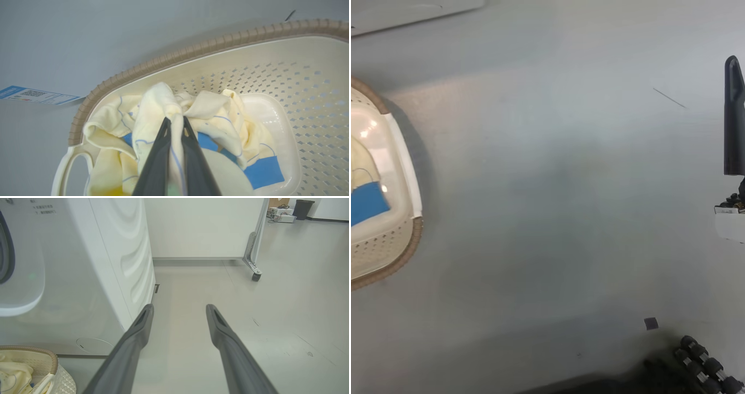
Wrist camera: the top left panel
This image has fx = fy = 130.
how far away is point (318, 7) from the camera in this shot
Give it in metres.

0.185 metres, roughly.

